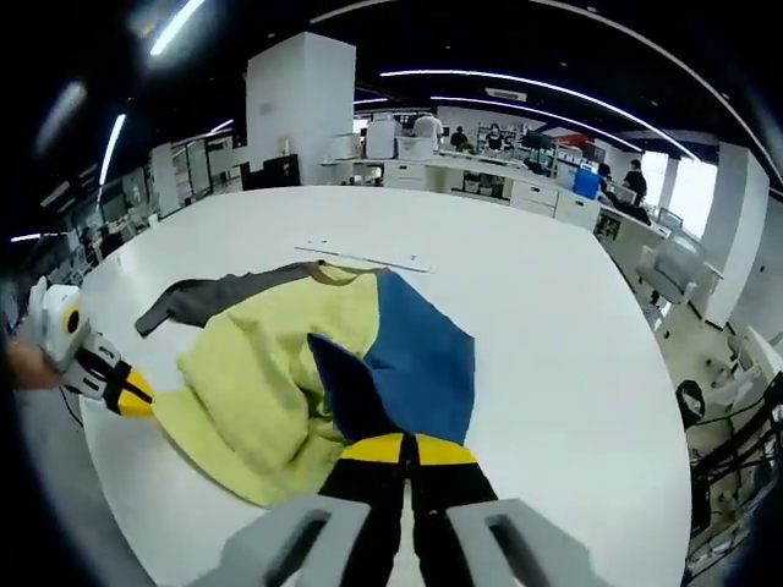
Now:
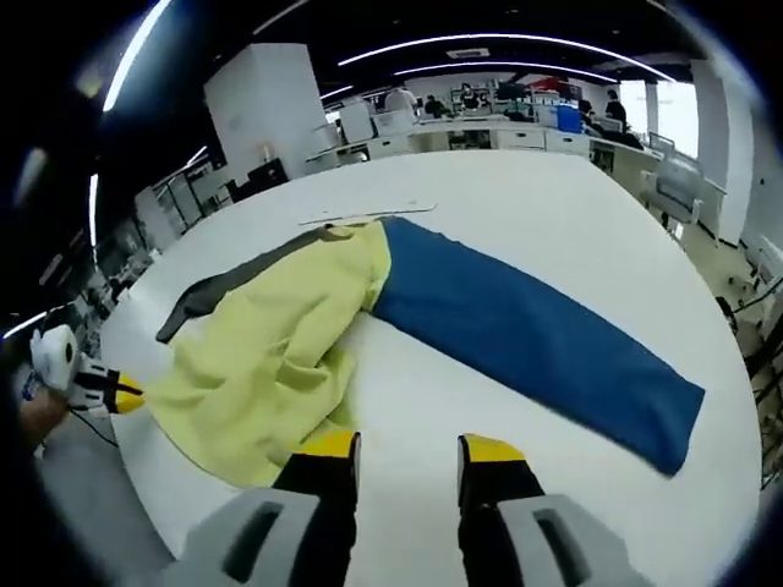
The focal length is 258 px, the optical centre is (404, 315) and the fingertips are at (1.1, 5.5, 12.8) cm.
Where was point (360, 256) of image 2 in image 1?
[349, 310]
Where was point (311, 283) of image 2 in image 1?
[298, 327]
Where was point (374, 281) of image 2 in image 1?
[360, 343]
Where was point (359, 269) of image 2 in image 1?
[345, 325]
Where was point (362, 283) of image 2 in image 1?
[348, 341]
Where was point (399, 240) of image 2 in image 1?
[390, 303]
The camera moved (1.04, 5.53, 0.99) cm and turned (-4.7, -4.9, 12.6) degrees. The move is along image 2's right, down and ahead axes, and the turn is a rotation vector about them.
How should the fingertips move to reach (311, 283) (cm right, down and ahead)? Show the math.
Match in image 1: (298, 327)
Lens distortion: too large to triangulate
Depth ≈ 30.1 cm
Right of the camera ≈ -11.4 cm
Down from the camera ≈ -4.0 cm
From the fingertips = (right, down, depth) - fingertips = (-11.4, -4.0, 30.1) - (1.1, 5.5, 12.8) = (-12.5, -9.5, 17.3) cm
Between the fingers? no
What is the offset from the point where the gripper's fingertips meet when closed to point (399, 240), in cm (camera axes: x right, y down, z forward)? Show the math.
Match in image 1: (390, 303)
Lens distortion: small
With the camera's turn undone = (390, 303) rotated by (4.7, 4.9, -12.6) degrees = (407, 283)
Parallax in y = 283 - 240 = 43 px
Pixels from centre = 283 - 315 = -32 px
Depth = (focal length * move down - pixels from centre * move ahead) / parallax = (258 * 5.53 - (-32) * 0.99) / 43 = (1426.74 - (-31.68)) / 43 = 1458.42 / 43 = 33.9 cm
Right of the camera ≈ -0.7 cm
Down from the camera ≈ -10.2 cm
From the fingertips = (right, down, depth) - fingertips = (-0.7, -10.2, 33.9) - (1.1, 5.5, 12.8) = (-1.8, -15.7, 21.1) cm
Between the fingers? no
